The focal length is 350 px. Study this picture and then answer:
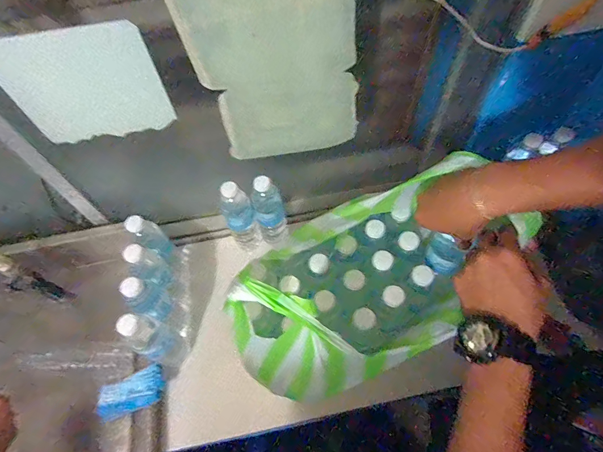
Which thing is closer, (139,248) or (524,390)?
(524,390)

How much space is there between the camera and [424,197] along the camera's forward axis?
17.15 inches

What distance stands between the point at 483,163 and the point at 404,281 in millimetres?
218

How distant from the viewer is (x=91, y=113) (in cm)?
52.0

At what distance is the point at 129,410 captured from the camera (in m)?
0.604

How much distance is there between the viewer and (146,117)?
1.763 ft

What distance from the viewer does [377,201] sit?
485 mm

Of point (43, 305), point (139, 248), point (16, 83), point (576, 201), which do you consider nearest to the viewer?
point (576, 201)

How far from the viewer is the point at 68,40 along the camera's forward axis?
0.435 meters

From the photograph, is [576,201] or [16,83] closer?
[576,201]

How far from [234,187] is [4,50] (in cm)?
35.8

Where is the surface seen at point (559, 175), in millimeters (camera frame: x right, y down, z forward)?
(252, -50, 338)

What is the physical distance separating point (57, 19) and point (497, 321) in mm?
847

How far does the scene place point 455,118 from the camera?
722 mm

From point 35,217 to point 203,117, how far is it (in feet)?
1.290

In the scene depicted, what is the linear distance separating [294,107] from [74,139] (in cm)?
35.7

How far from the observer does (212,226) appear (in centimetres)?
80.3

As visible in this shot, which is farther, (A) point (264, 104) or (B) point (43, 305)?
(B) point (43, 305)

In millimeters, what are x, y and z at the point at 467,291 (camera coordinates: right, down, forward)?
(184, 72, 384)

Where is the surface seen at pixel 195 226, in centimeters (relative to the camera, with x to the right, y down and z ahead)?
(-24.3, 0.1, 79.3)

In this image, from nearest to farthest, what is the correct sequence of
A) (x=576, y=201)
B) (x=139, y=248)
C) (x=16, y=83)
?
(x=576, y=201)
(x=16, y=83)
(x=139, y=248)

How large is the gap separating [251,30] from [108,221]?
481 mm

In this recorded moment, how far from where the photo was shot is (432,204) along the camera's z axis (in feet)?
1.410
